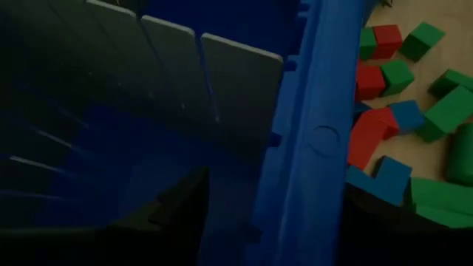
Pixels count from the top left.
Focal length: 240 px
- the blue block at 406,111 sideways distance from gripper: Right by 0.17 meters
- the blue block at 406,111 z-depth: 0.26 meters
